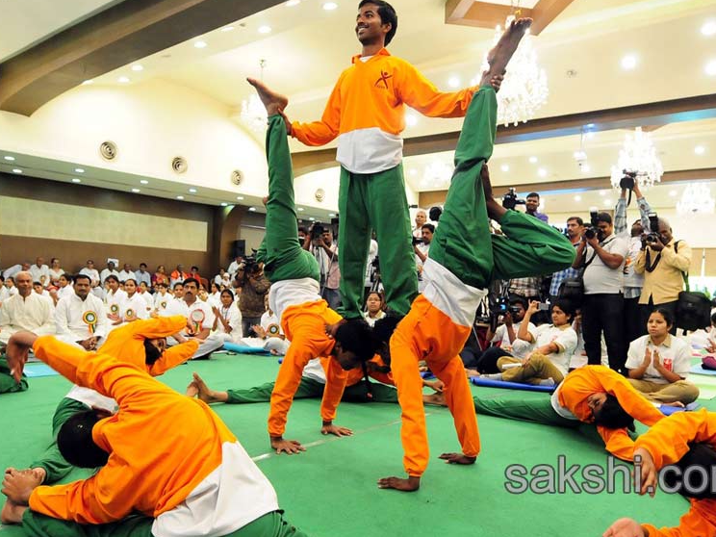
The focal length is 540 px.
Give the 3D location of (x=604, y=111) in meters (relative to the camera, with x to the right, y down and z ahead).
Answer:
(4.04, -2.57, 8.74)

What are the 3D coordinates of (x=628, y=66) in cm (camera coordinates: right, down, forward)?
(373, -278, 736)

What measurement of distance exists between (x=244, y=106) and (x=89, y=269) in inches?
214

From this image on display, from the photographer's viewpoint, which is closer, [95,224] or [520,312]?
[520,312]

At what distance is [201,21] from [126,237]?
8.58 m

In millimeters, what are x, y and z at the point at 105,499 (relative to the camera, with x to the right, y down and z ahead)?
(-691, 634, 1471)

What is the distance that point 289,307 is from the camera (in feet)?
10.5

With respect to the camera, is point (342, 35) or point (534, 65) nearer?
point (534, 65)

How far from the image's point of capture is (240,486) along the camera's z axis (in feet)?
4.68

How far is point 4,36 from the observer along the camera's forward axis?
7501mm

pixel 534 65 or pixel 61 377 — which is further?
pixel 534 65

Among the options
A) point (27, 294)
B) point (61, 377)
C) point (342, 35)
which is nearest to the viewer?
point (61, 377)

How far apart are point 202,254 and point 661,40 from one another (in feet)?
39.3

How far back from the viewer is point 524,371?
4.68 meters

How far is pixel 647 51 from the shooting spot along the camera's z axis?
6.93 metres

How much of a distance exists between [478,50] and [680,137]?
5.21 m

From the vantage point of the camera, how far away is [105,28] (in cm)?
687

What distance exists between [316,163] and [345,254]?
1000cm

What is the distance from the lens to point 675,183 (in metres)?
12.6

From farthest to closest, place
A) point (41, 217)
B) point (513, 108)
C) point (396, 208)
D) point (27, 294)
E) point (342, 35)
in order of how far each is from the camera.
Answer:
1. point (41, 217)
2. point (342, 35)
3. point (513, 108)
4. point (27, 294)
5. point (396, 208)

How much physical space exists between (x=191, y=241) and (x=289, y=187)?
1246 cm

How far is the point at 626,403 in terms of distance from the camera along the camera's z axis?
8.20ft

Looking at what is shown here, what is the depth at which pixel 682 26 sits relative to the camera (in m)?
6.35
